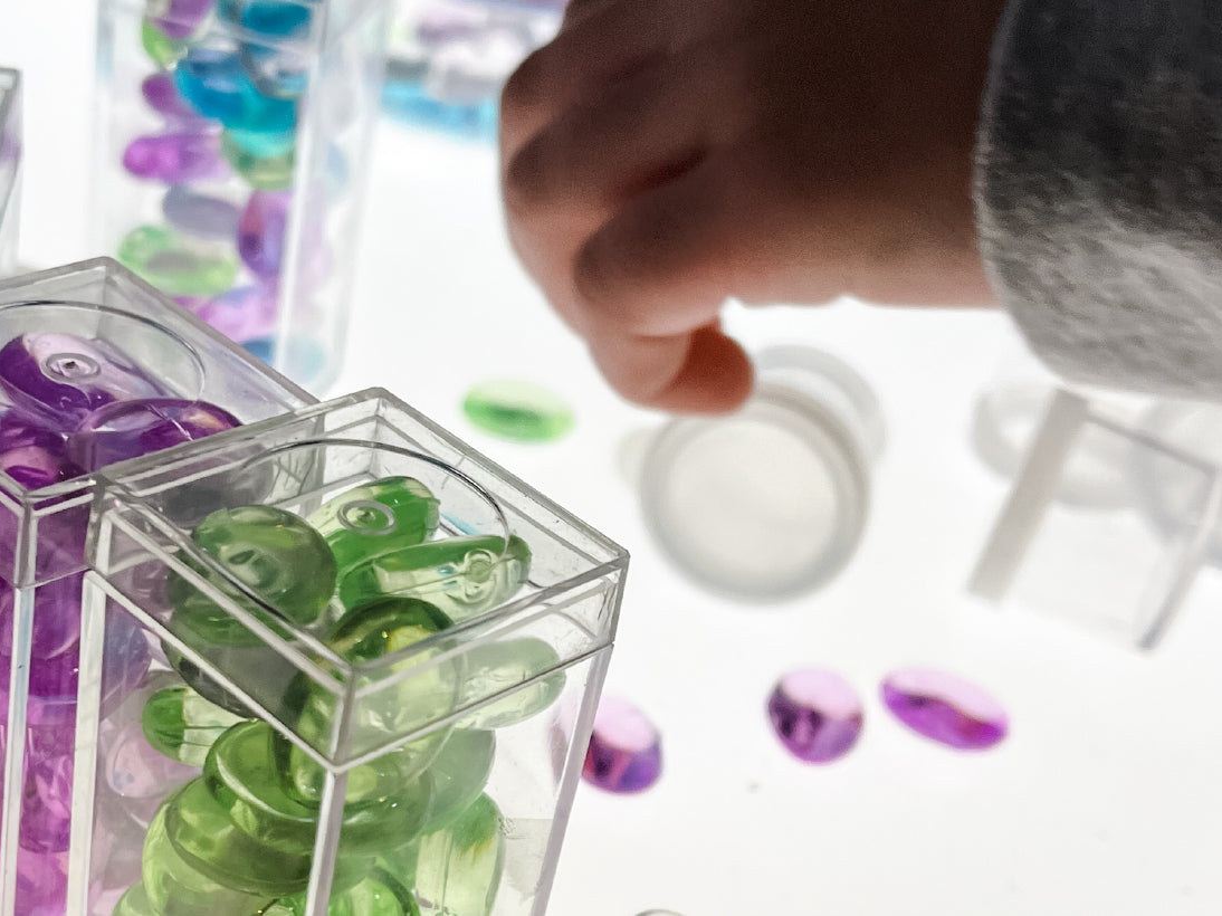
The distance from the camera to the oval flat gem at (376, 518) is 24.5 cm.
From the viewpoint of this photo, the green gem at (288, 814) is 23.2 cm away.
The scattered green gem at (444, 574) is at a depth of 23.7 cm.
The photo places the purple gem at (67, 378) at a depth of 26.0 cm.
